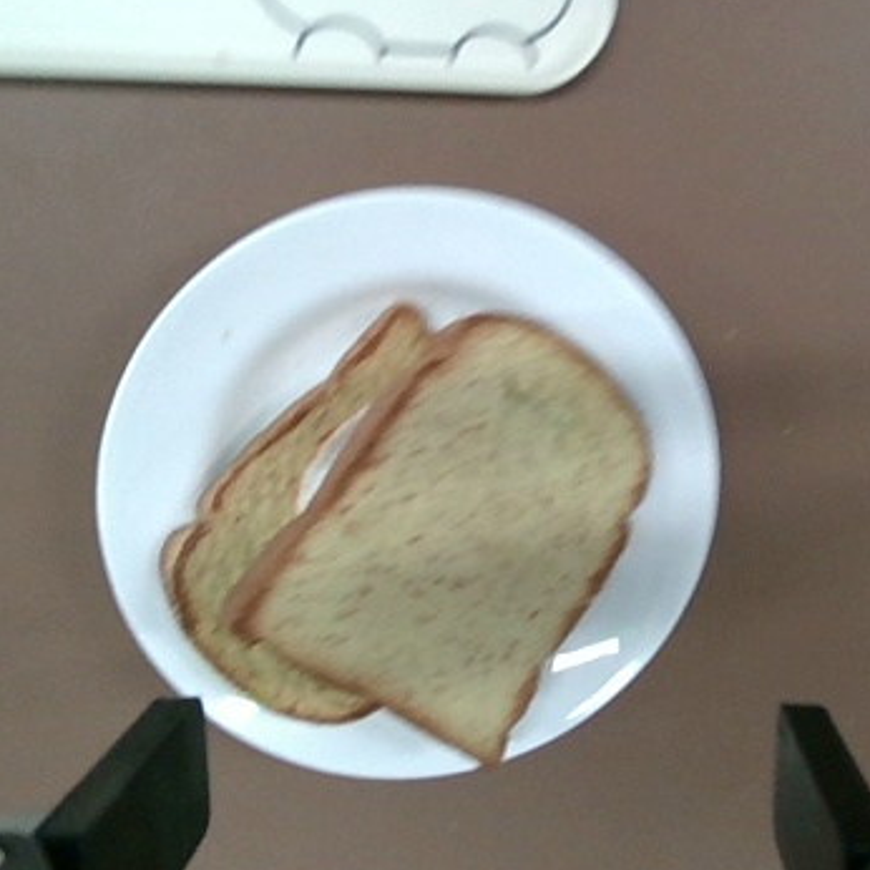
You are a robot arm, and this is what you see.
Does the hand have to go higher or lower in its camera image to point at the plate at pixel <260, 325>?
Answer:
Up.
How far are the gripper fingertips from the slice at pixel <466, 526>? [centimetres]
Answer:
Approximately 17.4 centimetres.
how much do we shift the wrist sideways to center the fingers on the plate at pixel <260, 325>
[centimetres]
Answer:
9.5 centimetres to the left.
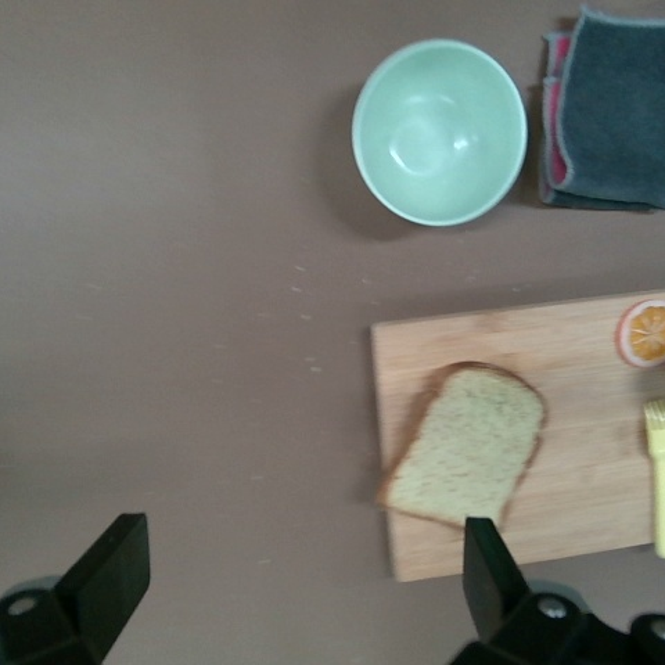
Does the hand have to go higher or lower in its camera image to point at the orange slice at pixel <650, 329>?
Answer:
Up.
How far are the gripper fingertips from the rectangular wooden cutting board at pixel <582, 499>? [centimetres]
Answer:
Approximately 40.0 centimetres.
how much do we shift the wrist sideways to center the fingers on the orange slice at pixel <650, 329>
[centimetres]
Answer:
26.9 centimetres to the right.
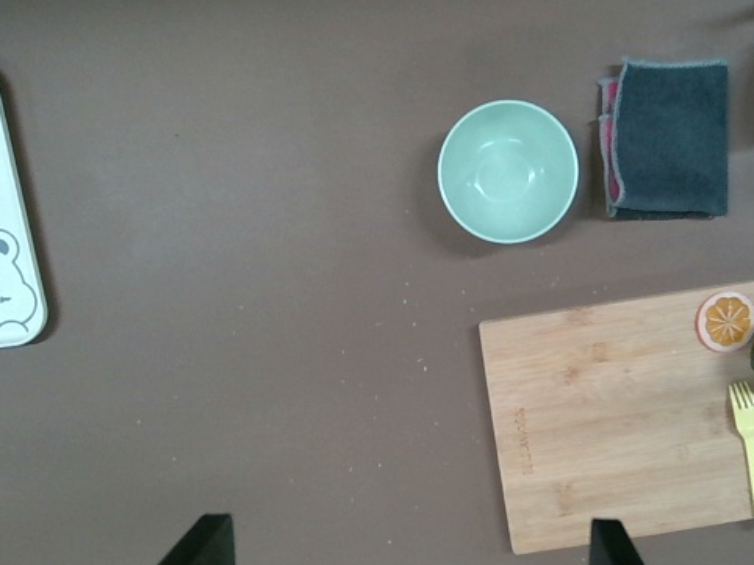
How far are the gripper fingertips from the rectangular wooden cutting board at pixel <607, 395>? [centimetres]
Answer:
Approximately 44.9 centimetres.
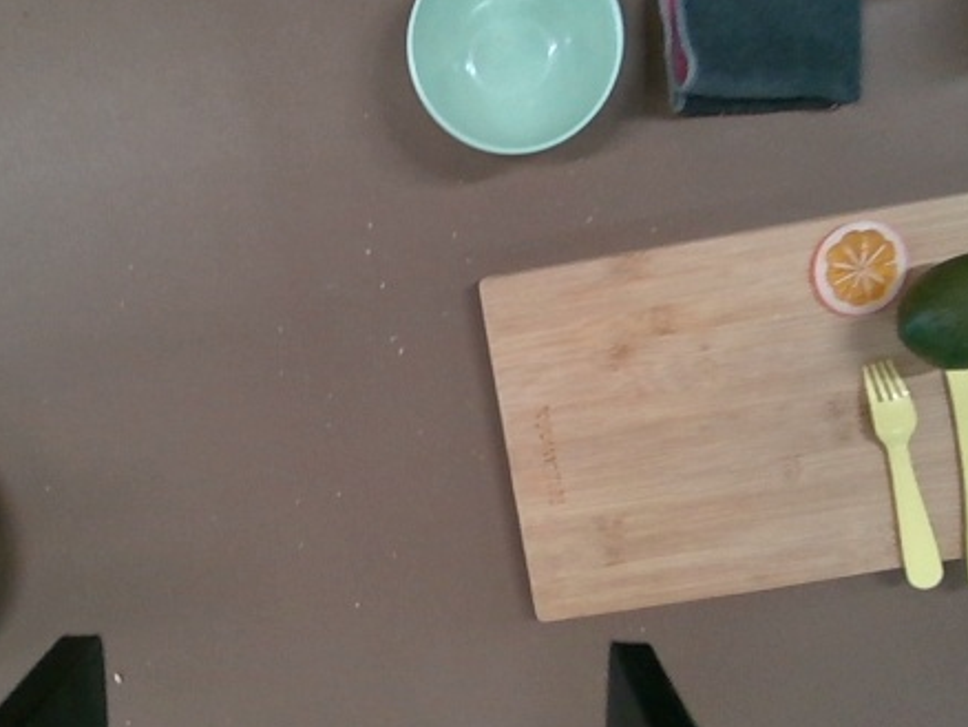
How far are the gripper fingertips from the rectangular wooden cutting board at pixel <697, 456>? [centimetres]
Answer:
Approximately 43.8 centimetres.
